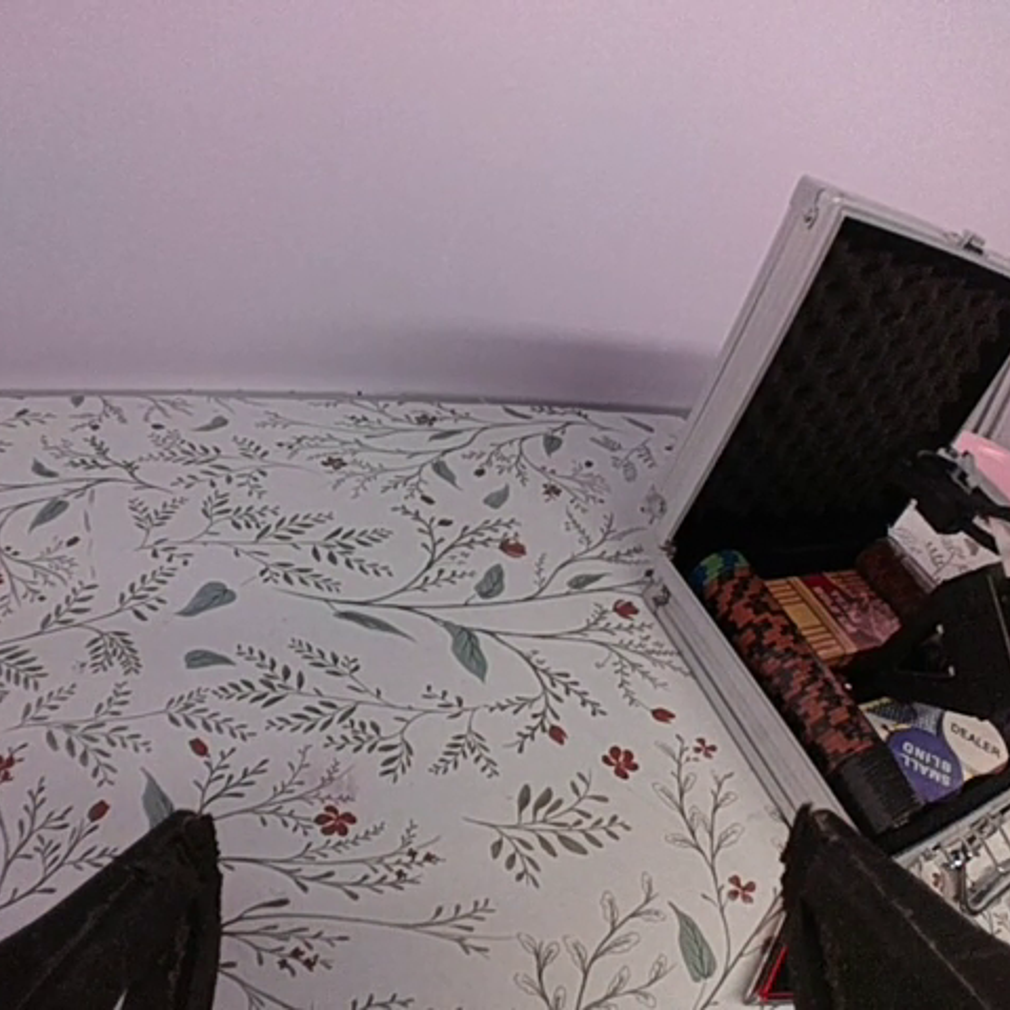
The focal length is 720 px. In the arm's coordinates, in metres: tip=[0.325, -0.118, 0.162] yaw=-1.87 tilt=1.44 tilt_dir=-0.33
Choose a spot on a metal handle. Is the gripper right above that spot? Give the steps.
Metal handle: pixel (981, 893)
Where the gripper would land: below the image
Offset right in the image: about 0.266 m
Offset up in the image: about 0.058 m
Image right, in the arm's axes = (cos(yaw), sin(yaw)) = (cos(-1.87), sin(-1.87)) = (-0.295, -0.956)
Image up, in the arm's axes = (-sin(yaw), cos(yaw)) = (0.956, -0.295)
Move = offset right * image right + offset up * image up = 0.266 * (-0.295, -0.956) + 0.058 * (0.956, -0.295) = (-0.023, -0.271) m
Target = tip + move = (0.325, -0.118) + (-0.023, -0.271) = (0.302, -0.389) m
Length of the move = sqrt((-0.023)^2 + (-0.271)^2) = 0.272 m
Lined up (within 0.02 m)? 0.272 >= 0.02, so no
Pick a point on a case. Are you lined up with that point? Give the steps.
Case: pixel (878, 327)
Where the gripper would land: below the image
Offset right in the image: about 0.188 m
Offset up in the image: about 0.267 m
Image right, in the arm's axes = (cos(yaw), sin(yaw)) = (cos(-1.87), sin(-1.87)) = (-0.295, -0.956)
Image up, in the arm's axes = (-sin(yaw), cos(yaw)) = (0.956, -0.295)
Move = offset right * image right + offset up * image up = 0.188 * (-0.295, -0.956) + 0.267 * (0.956, -0.295) = (0.200, -0.258) m
Target = tip + move = (0.325, -0.118) + (0.200, -0.258) = (0.525, -0.376) m
Length of the move = sqrt(0.200^2 + (-0.258)^2) = 0.326 m
Lined up (within 0.02 m)? 0.326 >= 0.02, so no
